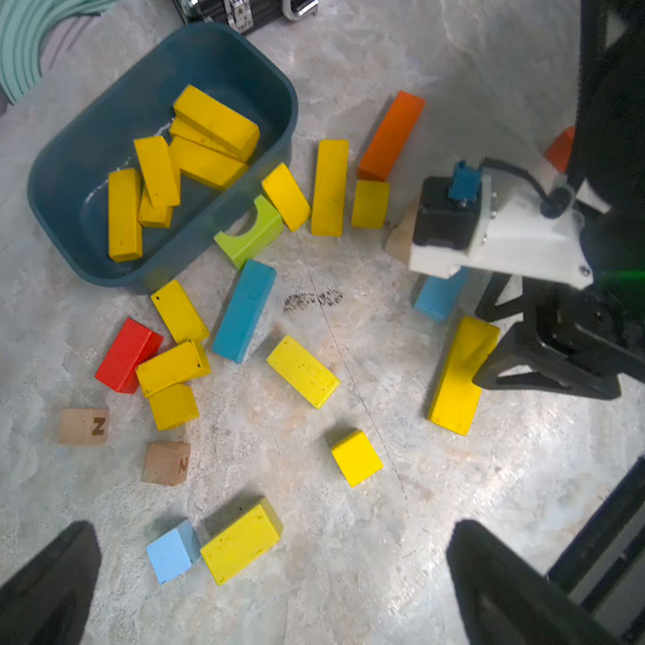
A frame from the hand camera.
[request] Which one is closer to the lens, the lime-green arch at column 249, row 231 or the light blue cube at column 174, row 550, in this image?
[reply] Should be the light blue cube.
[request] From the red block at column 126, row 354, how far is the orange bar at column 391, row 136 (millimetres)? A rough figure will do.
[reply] My estimate is 309 millimetres.
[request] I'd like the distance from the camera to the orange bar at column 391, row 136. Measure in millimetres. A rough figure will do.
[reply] It's 343 millimetres away.
